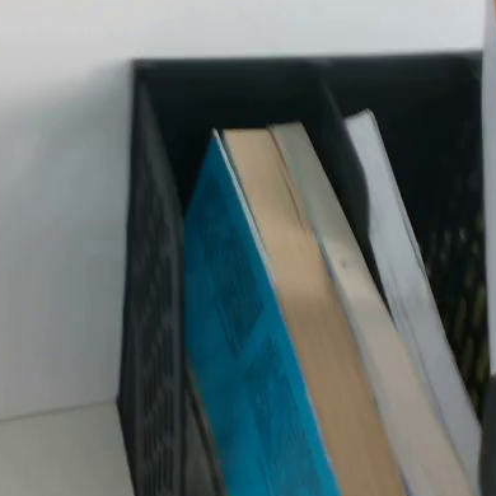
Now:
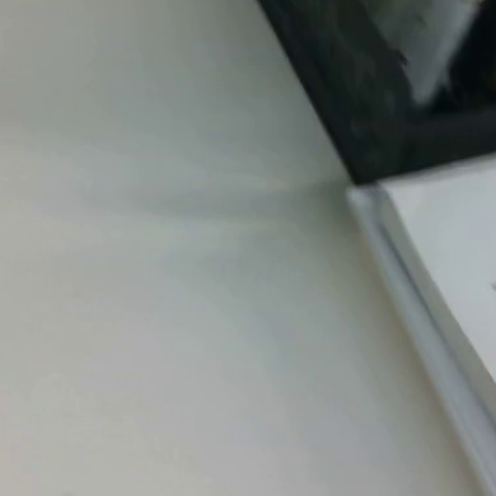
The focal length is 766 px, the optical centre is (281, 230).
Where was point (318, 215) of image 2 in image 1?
out of view
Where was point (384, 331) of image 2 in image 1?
out of view
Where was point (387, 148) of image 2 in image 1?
out of view
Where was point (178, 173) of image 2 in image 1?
out of view
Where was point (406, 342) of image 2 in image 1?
out of view
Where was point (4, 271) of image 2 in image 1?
out of view
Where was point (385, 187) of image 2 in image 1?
out of view
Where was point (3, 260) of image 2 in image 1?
out of view
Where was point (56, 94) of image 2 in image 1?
out of view
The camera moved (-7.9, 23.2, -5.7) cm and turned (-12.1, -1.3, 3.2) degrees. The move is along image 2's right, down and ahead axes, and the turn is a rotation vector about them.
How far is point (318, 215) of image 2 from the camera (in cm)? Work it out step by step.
Match in image 1: out of view, so can't triangulate
Depth by eye ≈ 50.4 cm
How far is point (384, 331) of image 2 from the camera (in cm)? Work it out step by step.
Match in image 1: out of view, so can't triangulate
Depth by eye ≈ 46.2 cm
